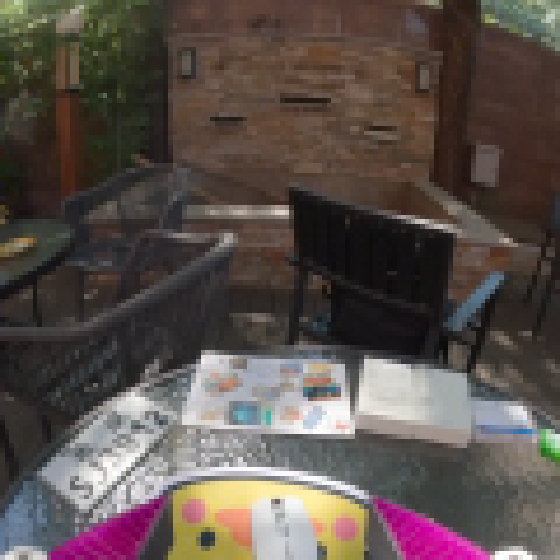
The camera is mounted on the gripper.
The point at x=445, y=156 is at a depth of 3.7 m.
The range offset of the point at x=259, y=72 beyond the point at x=263, y=427 is 3.1 m.
The distance from the point at x=361, y=123 to the point at x=296, y=548 is 4.0 m.
Looking at the point at x=361, y=123 and the point at x=114, y=207, the one further back is the point at x=361, y=123.
The picture puts the point at x=39, y=231 at a depth of 1.2 m.
Seen from the camera, the point at x=296, y=548 lies at a depth of 0.3 m.
Straight-line distance, the point at x=39, y=231 to the point at x=259, y=72: 3.0 m.
The segment joining the point at x=114, y=207 and the point at x=445, y=156 has a length of 3.1 m.
